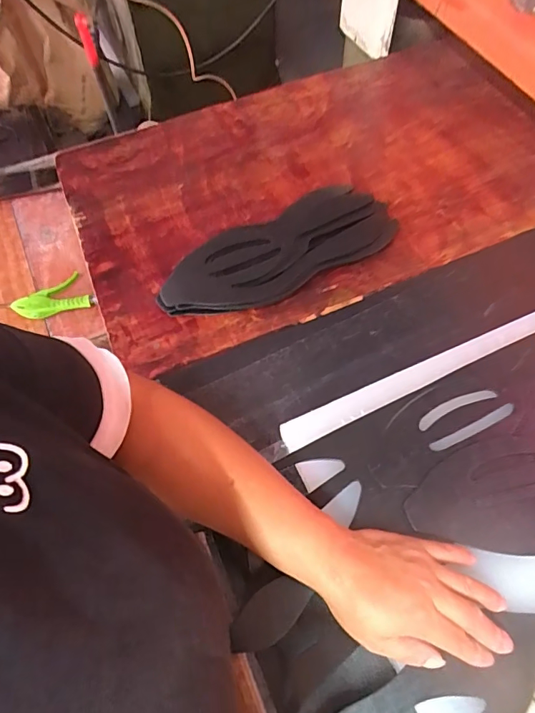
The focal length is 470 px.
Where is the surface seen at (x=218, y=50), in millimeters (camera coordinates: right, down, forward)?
(-168, -1049, 1670)

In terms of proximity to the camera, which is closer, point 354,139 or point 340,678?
point 340,678

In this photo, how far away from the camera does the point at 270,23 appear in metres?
1.619

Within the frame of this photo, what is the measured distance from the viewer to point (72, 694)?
0.507 ft

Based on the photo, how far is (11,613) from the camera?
153 mm

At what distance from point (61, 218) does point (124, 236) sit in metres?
0.384

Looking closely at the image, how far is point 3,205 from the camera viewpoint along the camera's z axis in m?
0.966

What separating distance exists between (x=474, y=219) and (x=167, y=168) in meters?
0.419

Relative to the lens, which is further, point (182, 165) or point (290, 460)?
point (182, 165)

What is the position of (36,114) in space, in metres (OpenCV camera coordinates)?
(-0.998, -1.041, 2.091)

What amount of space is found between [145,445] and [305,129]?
571 mm

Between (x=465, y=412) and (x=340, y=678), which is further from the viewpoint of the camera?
(x=465, y=412)

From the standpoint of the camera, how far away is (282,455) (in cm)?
42.6

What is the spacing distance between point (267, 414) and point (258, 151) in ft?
1.331

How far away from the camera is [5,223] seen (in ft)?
3.097

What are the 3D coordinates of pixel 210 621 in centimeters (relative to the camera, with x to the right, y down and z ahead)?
(-2.8, 12.9, 22.4)

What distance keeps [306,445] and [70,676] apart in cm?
29.0

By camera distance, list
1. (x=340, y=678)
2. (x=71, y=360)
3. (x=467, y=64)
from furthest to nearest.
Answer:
(x=467, y=64)
(x=340, y=678)
(x=71, y=360)

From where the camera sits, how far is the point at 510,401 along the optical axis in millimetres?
434

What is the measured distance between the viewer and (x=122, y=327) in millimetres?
556

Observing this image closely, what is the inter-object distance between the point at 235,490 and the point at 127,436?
0.279ft

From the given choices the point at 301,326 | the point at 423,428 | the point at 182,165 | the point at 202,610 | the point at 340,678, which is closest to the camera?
the point at 202,610

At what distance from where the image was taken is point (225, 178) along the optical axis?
0.661 metres
